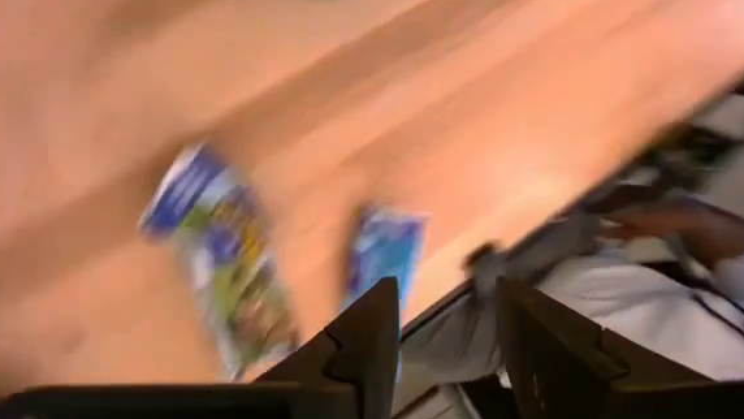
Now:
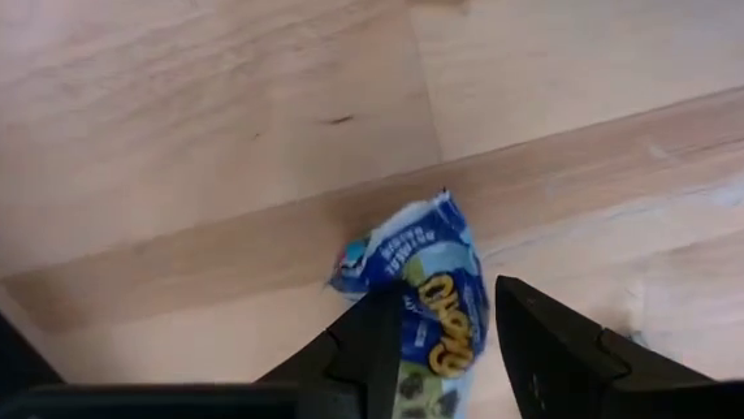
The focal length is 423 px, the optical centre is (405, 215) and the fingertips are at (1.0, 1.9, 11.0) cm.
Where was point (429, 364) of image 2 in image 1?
[237, 261]
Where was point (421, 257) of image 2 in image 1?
[208, 190]
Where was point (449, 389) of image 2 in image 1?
[256, 272]
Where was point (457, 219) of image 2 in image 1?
[220, 155]
